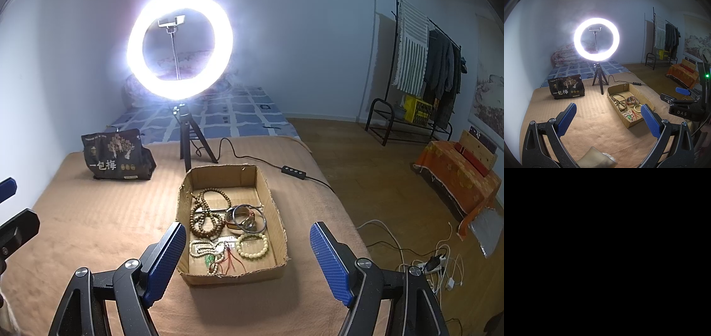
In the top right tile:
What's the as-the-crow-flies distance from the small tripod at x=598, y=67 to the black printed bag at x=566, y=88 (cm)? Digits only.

24.8

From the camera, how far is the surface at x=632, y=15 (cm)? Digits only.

137.9

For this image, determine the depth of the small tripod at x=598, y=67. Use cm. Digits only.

49.5

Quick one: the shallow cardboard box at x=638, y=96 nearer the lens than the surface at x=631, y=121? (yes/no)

No.

